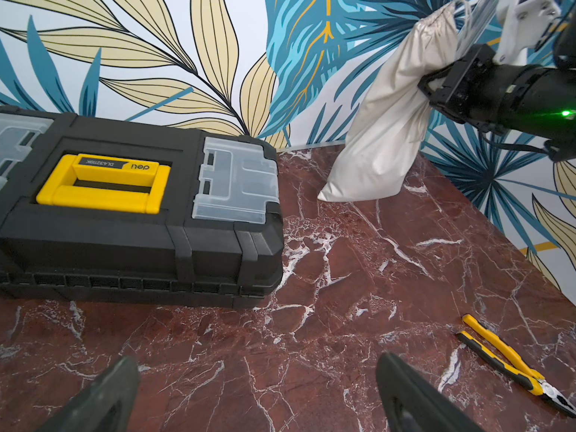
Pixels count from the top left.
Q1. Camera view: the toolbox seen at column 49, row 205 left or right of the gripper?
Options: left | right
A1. left

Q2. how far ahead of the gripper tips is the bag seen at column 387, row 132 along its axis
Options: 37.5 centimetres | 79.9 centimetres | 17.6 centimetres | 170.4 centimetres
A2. 37.5 centimetres

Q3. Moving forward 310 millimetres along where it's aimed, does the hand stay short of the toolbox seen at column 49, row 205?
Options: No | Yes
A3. No

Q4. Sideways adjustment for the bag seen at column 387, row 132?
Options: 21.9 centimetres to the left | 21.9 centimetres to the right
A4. 21.9 centimetres to the right

